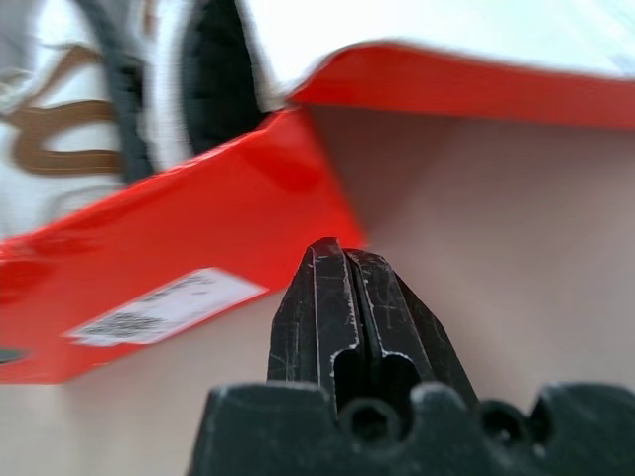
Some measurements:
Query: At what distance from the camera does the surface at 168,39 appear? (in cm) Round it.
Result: The depth is 12 centimetres.
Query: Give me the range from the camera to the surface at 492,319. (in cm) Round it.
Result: Looks like 11 centimetres.
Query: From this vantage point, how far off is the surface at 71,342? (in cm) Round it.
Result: That's 12 centimetres.
